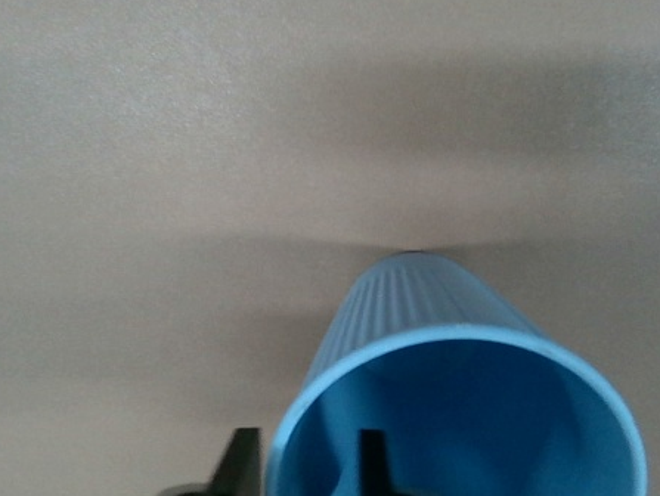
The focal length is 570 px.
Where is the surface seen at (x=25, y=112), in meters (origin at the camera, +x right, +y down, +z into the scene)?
(-0.107, -0.048, 0.205)

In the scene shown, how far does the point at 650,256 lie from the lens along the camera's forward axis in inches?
8.13

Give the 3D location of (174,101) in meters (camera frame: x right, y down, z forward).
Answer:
(-0.054, -0.051, 0.202)

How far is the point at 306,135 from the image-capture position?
0.663 feet

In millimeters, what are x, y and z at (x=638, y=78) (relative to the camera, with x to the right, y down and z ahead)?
(104, -57, 192)

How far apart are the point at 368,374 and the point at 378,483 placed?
8.8 cm

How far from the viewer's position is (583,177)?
0.659ft

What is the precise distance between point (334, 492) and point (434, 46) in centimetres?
14.3

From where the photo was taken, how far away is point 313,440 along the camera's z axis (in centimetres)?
15.2

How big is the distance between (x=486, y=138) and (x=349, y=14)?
0.063 m

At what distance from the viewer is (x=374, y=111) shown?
0.199 meters

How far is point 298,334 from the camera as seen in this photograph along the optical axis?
8.68 inches

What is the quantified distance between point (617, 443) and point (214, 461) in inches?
6.54

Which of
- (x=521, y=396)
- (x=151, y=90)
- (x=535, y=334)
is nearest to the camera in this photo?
(x=535, y=334)

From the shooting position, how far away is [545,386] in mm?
163

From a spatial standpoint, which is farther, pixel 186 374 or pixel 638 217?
pixel 186 374

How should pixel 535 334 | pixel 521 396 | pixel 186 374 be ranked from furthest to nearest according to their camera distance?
pixel 186 374 > pixel 521 396 > pixel 535 334

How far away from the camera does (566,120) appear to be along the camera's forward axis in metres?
0.196

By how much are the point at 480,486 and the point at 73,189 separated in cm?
17.2

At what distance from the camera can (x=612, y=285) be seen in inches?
8.27

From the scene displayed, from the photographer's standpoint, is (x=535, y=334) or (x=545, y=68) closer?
(x=535, y=334)

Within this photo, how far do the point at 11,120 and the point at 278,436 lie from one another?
161 mm
